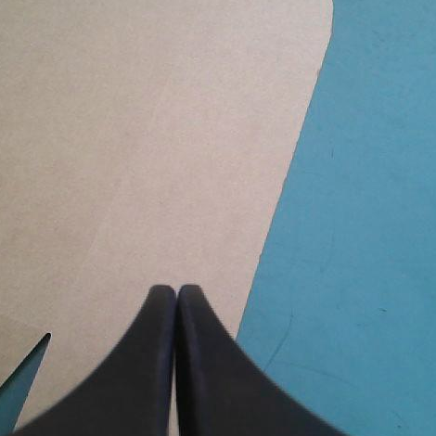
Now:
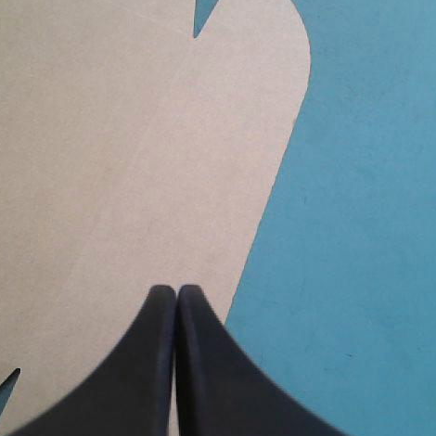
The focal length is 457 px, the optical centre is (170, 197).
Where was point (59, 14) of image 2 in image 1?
out of view
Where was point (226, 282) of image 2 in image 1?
[252, 241]
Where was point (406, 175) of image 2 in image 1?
out of view
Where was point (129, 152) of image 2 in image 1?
[146, 114]
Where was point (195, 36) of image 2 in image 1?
out of view
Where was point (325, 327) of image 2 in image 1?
[356, 282]
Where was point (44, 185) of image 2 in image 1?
[63, 153]
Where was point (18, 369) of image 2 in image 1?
[48, 334]
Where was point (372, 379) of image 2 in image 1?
[408, 333]
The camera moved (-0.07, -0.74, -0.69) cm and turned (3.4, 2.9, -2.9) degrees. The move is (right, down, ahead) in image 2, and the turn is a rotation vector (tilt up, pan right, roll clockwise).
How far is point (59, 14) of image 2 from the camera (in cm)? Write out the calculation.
In image 1: out of view, so can't triangulate
Depth ≈ 36.6 cm
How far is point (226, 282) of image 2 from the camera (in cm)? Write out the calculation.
In image 1: (252, 241)
Lens distortion: small
Without the rotation = (252, 241) rotated by (-3.4, -2.9, 2.9) degrees = (226, 272)
Shift in y = 272 - 282 = -10 px
Pixels from centre = 272 - 197 = 75 px
Depth = (focal length * move down - pixels from centre * move ahead) / shift = (457 * (-0.74) - 75 * (-0.69)) / (-10) = (-338.18 - (-51.75)) / (-10) = -286.43 / (-10) = 28.6 cm
